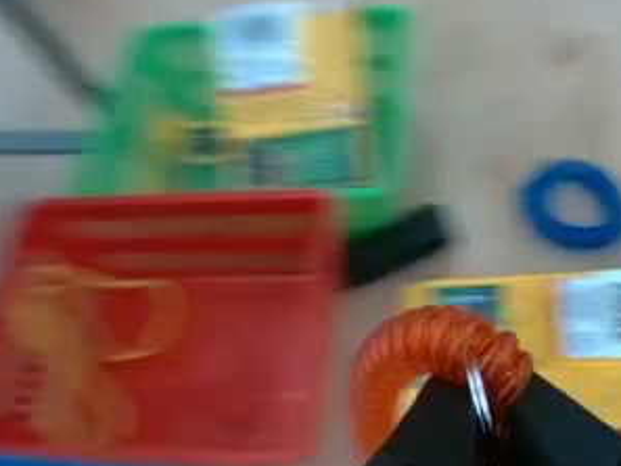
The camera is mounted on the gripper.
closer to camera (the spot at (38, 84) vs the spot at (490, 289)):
the spot at (490, 289)
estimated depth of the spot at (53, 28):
20 inches
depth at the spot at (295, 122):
13 inches
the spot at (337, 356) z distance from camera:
12 inches
